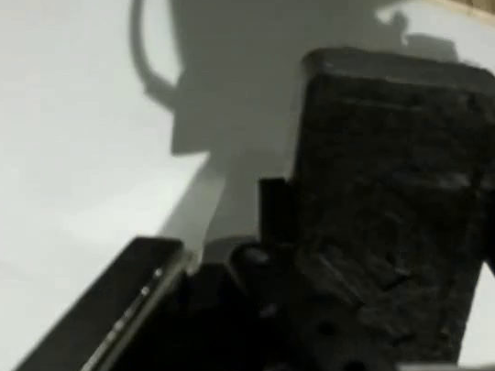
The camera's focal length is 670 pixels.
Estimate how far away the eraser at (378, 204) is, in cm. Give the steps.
True size ≈ 4.4 cm
Edges: (293, 192), (483, 221)
Size in the image = √((483 − 293)² + (221 − 192)²) = 192 px
Depth = focal length × true size ÷ size in the image = 670 × 4.4 ÷ 192 = 15.4 cm
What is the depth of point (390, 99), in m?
0.15
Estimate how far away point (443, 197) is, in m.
0.15
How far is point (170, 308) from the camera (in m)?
0.11
